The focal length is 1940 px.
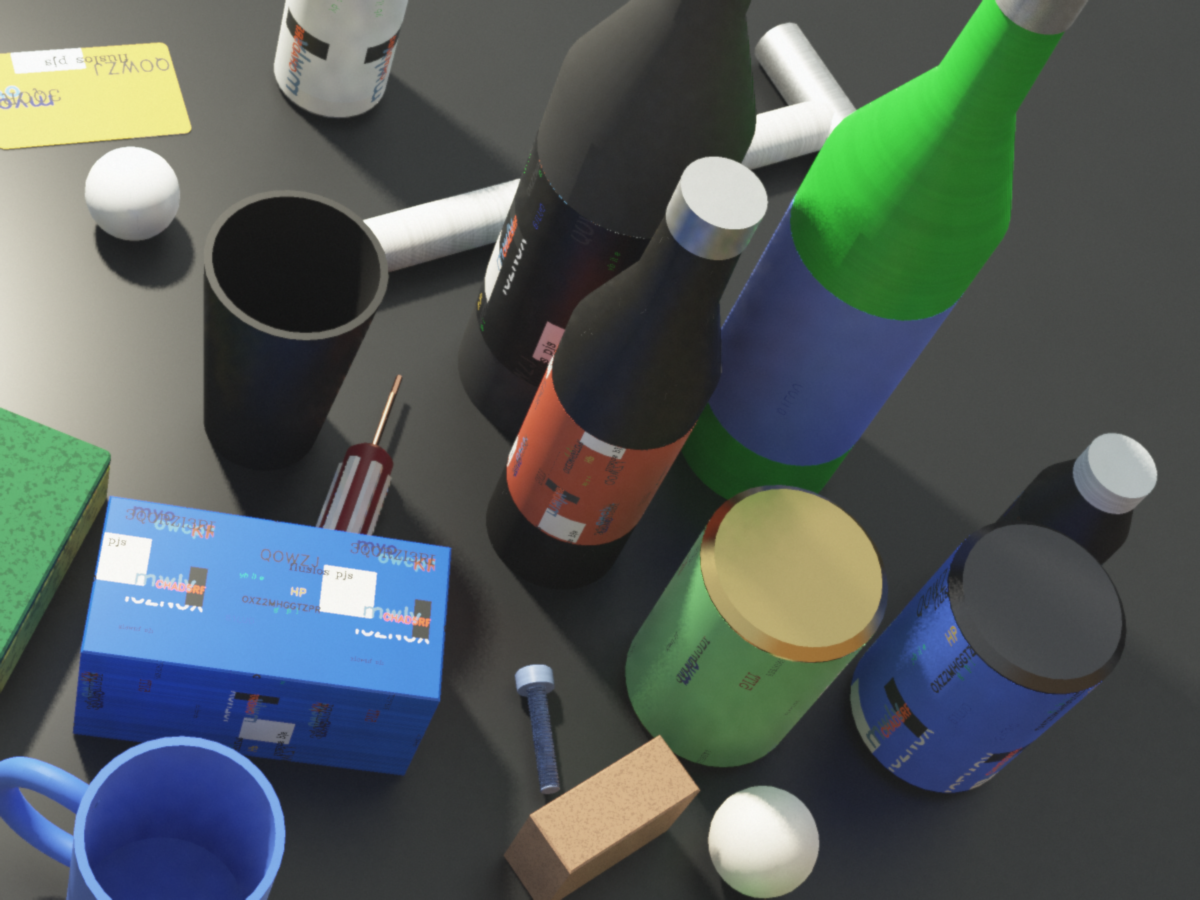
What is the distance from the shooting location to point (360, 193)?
2.931 feet

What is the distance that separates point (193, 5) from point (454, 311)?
204 mm

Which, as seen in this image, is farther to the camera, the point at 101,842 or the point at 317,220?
the point at 317,220

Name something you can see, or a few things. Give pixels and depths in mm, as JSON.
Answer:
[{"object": "bottle", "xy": [624, 388], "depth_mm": 693}, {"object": "box", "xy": [262, 637], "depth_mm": 686}]

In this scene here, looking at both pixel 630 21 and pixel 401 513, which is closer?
pixel 630 21

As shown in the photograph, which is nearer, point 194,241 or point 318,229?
point 318,229

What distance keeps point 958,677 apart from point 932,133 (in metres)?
0.207

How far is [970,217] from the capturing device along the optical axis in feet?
2.301

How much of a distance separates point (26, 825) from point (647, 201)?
31.2 cm

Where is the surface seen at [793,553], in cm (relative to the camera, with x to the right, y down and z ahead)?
(7.2, 3.8, 72.0)

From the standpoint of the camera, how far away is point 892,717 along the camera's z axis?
0.784 metres

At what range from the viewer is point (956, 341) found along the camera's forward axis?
0.944 metres

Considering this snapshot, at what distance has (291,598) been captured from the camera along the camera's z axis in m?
0.697

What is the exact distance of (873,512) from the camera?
0.877 metres

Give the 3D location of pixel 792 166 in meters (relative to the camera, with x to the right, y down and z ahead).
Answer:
(0.097, -0.143, 0.975)

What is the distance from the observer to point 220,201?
870 millimetres

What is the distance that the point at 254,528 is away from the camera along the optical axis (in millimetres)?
708

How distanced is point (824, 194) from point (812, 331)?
6.2 cm
